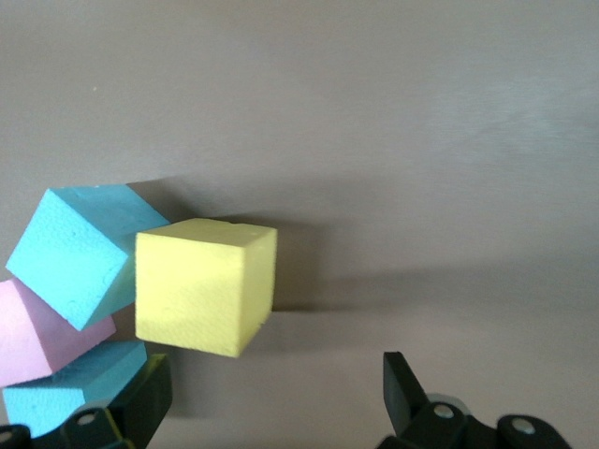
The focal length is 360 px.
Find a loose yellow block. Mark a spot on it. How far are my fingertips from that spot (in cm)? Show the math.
Where the fingertips would meet: at (277, 357), depth ≈ 16.4 cm
Loose yellow block: at (201, 285), depth ≈ 18.3 cm
Forward = object depth − fingertip depth = 18.3 − 16.4 = 1.9 cm
Right of the fingertips ≈ -4.0 cm
Down from the fingertips ≈ -3.0 cm
Total distance = √(forward² + right² + down²) = √(1.9² + (-4.0)² + (-3.0)²) = 5.3 cm
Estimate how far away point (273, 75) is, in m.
0.223
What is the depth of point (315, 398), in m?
0.249
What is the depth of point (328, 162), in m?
0.224
